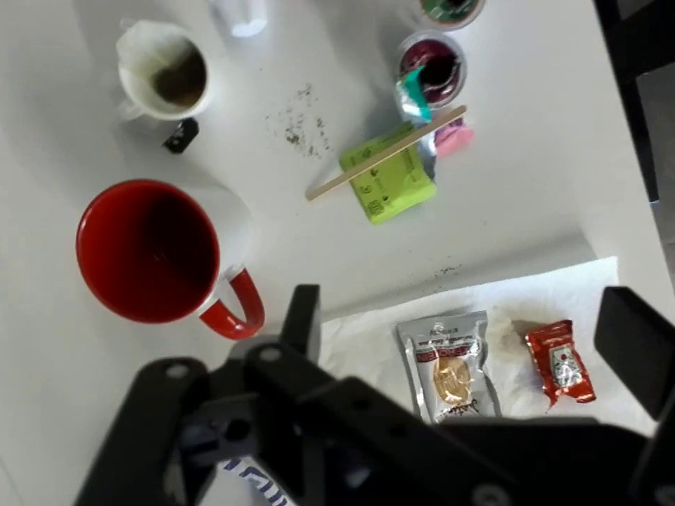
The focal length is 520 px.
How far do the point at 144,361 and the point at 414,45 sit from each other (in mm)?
331

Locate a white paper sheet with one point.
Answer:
(581, 295)

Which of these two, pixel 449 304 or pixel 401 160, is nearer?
pixel 401 160

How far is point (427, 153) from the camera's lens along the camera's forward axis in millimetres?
371

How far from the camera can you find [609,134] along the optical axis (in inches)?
14.76

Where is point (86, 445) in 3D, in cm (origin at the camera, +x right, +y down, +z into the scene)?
(-22.1, 17.0, 46.5)

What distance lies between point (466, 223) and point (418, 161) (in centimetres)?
6.9

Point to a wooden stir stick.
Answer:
[385,153]

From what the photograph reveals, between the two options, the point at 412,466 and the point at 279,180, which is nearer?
the point at 412,466

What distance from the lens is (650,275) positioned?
388mm

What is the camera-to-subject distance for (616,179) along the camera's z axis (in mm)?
379

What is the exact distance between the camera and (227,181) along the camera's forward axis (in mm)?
411

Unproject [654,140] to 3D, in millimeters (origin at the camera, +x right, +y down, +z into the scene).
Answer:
(721, -257, 1142)

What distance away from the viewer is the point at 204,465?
0.11m

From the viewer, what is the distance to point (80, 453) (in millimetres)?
467

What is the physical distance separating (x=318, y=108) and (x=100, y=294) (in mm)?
201

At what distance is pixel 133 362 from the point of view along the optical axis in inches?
17.56

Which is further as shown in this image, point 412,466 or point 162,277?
point 162,277

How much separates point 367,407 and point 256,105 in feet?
1.13
